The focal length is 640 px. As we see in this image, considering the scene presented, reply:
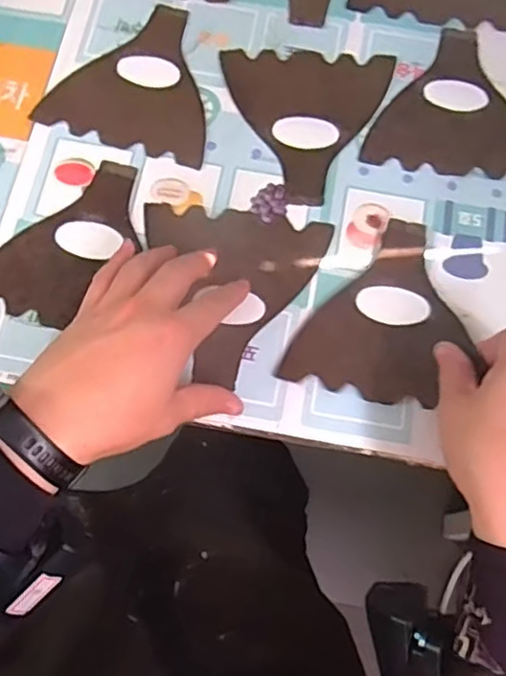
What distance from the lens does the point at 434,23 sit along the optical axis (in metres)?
0.527

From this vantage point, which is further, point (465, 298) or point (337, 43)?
point (337, 43)

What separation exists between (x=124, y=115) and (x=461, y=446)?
0.349 meters

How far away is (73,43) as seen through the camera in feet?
1.686

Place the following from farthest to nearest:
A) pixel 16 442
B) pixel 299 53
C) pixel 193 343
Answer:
pixel 299 53, pixel 193 343, pixel 16 442

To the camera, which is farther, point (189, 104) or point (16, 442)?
point (189, 104)

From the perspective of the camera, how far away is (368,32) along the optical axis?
0.521 m

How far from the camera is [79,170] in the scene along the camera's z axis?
48.1 cm

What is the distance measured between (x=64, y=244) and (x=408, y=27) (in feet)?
1.071

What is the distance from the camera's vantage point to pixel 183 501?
2.164 feet

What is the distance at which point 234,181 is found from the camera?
48.1 cm

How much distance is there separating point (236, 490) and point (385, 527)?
53.4cm

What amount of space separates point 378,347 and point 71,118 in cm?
29.2

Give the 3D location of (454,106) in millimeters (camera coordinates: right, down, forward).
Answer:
(155, -178, 500)

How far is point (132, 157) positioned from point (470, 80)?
27.2 cm

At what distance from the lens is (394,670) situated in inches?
14.01

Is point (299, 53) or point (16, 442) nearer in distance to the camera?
point (16, 442)

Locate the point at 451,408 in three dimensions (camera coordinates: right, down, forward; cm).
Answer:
(11.0, 4.0, 35.7)

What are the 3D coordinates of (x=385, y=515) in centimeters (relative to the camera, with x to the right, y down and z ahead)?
(22.6, 30.3, 109.0)

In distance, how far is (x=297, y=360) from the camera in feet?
1.426

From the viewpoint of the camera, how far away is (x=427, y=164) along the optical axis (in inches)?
19.26

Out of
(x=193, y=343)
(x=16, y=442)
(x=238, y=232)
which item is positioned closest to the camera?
(x=16, y=442)

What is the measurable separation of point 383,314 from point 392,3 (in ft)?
0.890
